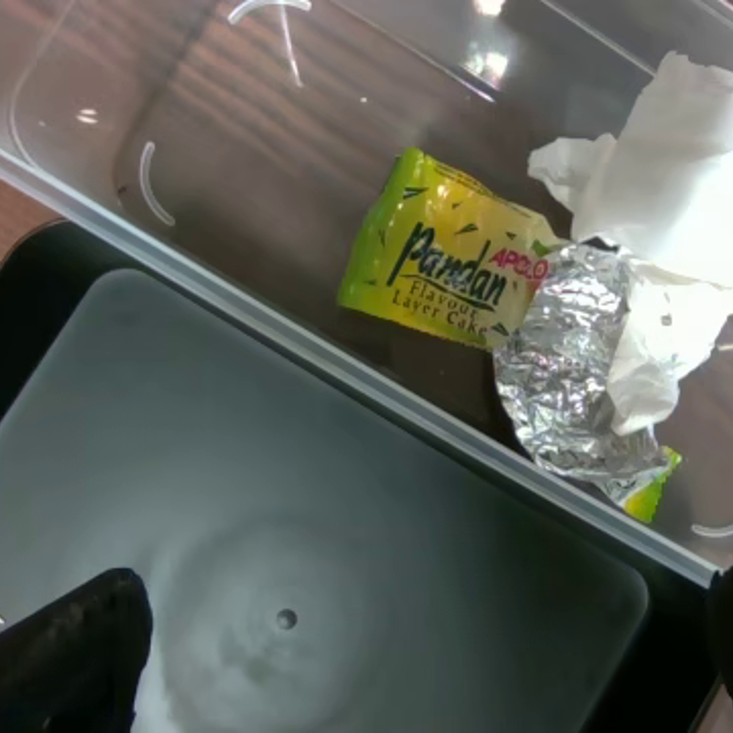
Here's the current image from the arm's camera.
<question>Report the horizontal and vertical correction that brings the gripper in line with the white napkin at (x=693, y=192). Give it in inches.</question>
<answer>Right by 3.1 inches, up by 1.3 inches</answer>
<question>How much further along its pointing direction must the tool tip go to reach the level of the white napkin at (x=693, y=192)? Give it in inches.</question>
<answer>Around 5.2 inches</answer>
